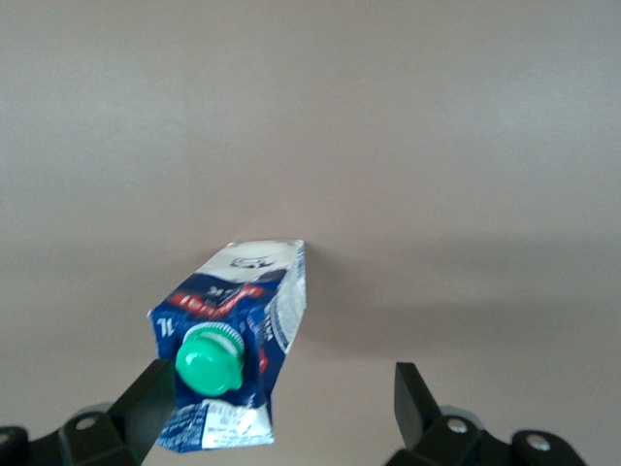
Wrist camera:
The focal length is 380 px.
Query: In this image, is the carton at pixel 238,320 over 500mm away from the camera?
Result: No
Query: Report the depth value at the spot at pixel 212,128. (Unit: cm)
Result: Estimated at 35.4cm.
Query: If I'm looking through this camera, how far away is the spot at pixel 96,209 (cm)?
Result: About 37.2cm from the camera.
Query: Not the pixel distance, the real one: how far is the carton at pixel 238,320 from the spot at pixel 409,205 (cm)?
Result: Approximately 22.5cm.
